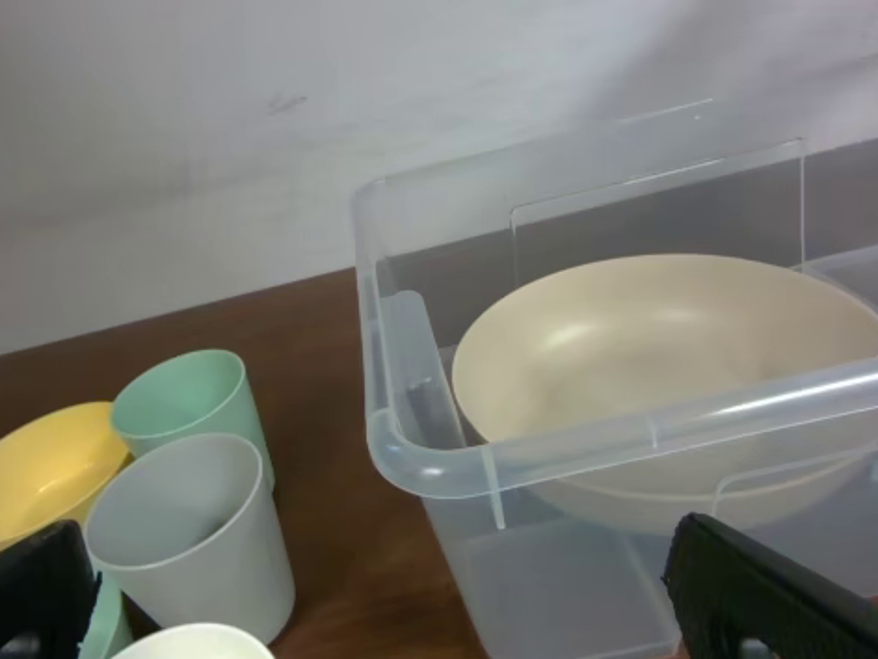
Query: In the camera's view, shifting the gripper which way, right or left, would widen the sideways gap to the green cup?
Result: right
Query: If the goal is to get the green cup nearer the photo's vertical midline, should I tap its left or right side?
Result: left
